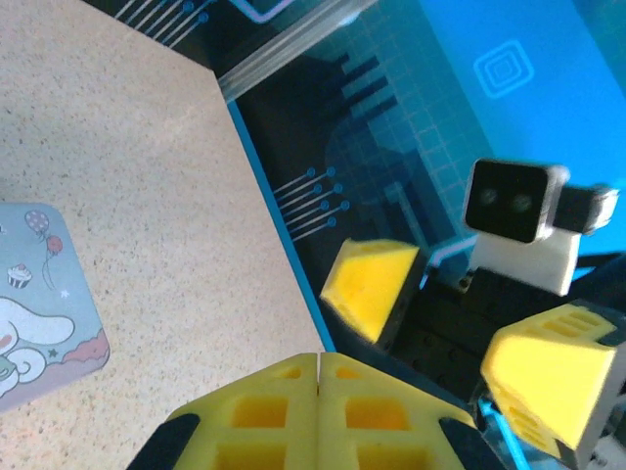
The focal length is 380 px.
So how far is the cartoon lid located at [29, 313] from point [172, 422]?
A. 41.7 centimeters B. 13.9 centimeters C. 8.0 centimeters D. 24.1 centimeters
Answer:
D.
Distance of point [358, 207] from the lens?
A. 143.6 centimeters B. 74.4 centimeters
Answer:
B.
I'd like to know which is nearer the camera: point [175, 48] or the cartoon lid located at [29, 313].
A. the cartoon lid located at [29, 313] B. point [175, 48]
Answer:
A.
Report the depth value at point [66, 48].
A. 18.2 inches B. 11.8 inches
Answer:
A.
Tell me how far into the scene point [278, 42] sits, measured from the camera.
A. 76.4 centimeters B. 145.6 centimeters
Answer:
A.
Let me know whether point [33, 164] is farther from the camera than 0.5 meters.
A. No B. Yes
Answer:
A.
